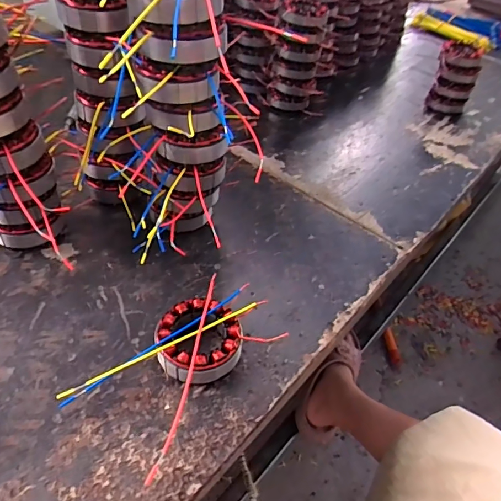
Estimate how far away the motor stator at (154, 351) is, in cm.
42.5
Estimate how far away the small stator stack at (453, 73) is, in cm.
92.7
